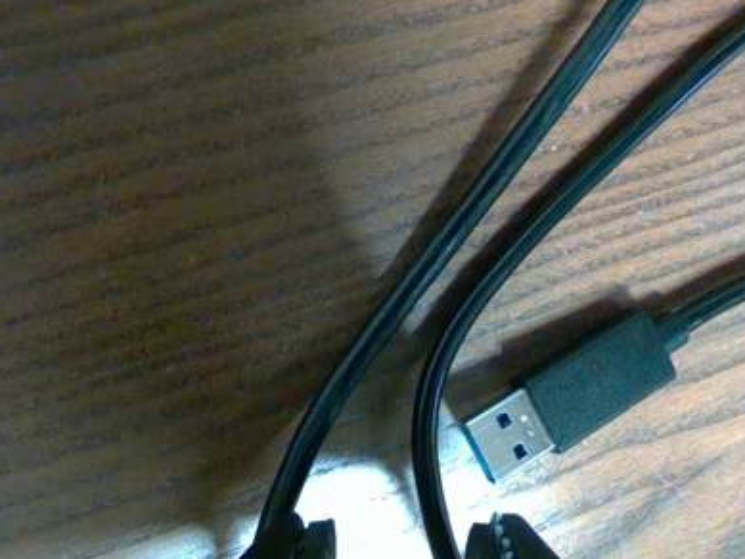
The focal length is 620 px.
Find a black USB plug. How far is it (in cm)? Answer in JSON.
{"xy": [615, 368], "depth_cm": 11.1}
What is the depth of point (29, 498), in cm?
9.2
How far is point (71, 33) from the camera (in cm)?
7.9
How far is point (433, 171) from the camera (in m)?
0.098
